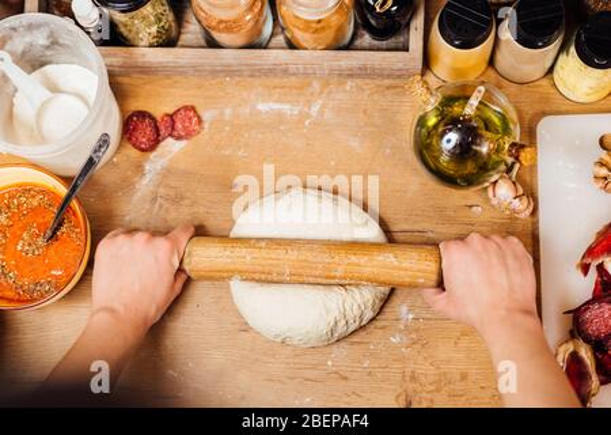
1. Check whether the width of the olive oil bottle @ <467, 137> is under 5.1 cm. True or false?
false
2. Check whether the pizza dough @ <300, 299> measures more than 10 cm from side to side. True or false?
true
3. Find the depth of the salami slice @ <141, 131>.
around 107.4 cm
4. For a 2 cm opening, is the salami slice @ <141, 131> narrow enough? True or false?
false
